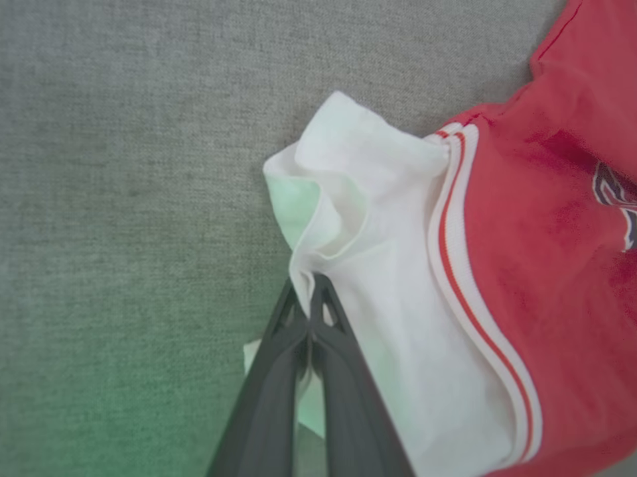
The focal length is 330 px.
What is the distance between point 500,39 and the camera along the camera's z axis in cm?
17.1

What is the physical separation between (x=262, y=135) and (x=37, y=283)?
0.090 meters

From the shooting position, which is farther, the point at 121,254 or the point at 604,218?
the point at 604,218

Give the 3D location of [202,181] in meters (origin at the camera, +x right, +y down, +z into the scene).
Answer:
(-0.042, -0.020, 0.116)

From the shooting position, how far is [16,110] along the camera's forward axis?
0.334ft

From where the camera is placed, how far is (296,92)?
130 millimetres

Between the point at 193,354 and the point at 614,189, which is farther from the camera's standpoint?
the point at 614,189

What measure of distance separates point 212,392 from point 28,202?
8.7cm

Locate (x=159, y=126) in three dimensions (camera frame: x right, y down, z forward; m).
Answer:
(-0.057, -0.040, 0.114)

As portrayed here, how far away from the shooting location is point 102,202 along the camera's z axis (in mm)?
106

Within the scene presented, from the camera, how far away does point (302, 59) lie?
5.25 inches

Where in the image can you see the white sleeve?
[395, 264]

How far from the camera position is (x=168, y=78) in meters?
0.117

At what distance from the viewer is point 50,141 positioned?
0.104 meters

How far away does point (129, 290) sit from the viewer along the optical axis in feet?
0.351

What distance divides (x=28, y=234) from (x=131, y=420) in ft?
0.225

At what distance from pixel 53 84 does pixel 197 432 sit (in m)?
0.129

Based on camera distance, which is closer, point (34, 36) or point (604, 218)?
point (34, 36)
